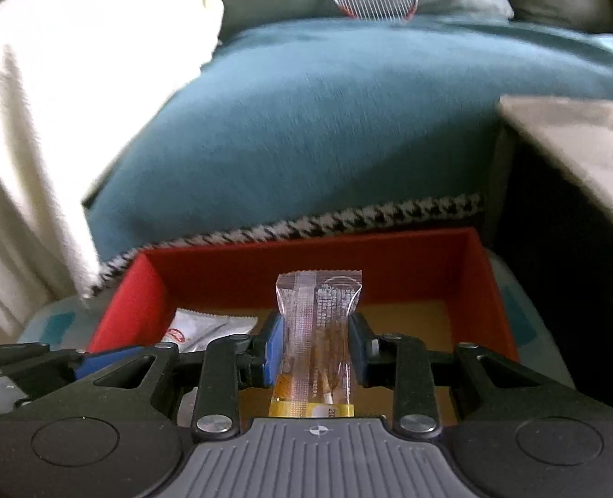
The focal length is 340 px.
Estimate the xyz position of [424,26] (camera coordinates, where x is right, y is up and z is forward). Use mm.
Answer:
(195, 374, 467)

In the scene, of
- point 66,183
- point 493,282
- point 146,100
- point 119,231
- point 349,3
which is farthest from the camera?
point 349,3

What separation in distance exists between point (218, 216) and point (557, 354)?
0.945ft

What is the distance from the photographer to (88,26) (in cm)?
23.2

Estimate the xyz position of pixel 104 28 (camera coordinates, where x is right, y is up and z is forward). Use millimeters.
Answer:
(-210, 224, 255)

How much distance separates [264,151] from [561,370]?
281 mm

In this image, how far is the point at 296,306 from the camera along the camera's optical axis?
0.143 metres

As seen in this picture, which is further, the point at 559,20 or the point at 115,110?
the point at 559,20

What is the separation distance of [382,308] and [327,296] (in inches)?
5.63

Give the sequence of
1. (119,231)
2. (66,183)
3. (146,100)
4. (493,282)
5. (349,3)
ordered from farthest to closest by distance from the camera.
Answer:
(349,3) → (146,100) → (119,231) → (66,183) → (493,282)

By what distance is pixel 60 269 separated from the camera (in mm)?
326

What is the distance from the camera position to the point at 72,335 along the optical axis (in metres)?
0.299

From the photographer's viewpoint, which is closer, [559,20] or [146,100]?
[146,100]

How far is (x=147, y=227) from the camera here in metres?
0.267

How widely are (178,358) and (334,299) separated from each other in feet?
0.242

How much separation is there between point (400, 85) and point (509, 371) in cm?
23.9

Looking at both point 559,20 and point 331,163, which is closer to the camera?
point 331,163

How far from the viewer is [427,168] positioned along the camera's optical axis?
9.94 inches

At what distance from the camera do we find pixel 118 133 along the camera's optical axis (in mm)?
288

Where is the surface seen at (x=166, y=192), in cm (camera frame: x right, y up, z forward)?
(-11.0, 4.4, 25.3)

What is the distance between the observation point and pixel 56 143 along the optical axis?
0.214 metres

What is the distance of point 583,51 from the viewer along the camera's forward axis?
0.303 m

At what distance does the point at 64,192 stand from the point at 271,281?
0.189 meters
